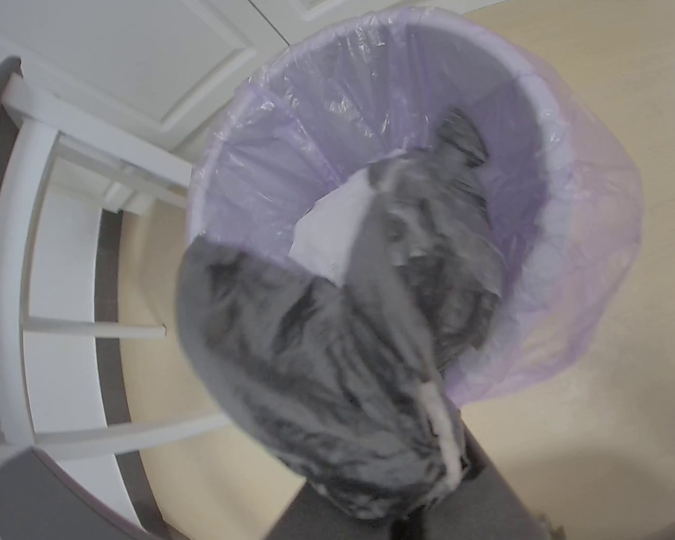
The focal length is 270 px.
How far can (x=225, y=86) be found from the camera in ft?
1.506

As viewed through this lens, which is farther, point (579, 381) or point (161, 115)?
point (161, 115)

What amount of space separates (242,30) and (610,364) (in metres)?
0.711

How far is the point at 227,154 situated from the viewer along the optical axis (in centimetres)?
16.7

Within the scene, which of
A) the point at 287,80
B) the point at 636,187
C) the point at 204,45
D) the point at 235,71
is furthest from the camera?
the point at 235,71

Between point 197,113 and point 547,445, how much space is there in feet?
2.698

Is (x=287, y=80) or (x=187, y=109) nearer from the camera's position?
(x=287, y=80)

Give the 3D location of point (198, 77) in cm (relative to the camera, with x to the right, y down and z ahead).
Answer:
(-28.5, -34.8, 42.4)

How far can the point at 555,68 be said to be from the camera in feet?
0.790

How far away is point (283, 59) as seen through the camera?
0.143 meters

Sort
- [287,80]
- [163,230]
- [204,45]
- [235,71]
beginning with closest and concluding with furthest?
[287,80] < [204,45] < [235,71] < [163,230]

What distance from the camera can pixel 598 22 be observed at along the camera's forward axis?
18.8cm

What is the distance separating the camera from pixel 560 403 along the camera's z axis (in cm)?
22.9

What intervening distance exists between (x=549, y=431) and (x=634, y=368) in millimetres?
124

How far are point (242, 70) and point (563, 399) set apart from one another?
0.717 m

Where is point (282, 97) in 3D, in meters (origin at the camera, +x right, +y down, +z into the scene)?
(-0.040, -0.110, 0.157)

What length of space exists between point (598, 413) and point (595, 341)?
8.8 centimetres

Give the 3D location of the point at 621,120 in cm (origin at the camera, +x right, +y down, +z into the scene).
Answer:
(36.2, -19.1, 19.3)

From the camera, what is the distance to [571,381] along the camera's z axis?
0.225 meters

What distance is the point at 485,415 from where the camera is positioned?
27.6 centimetres

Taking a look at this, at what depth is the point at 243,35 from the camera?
1.172 feet

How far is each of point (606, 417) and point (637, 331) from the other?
108 millimetres

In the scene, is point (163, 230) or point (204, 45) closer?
point (204, 45)
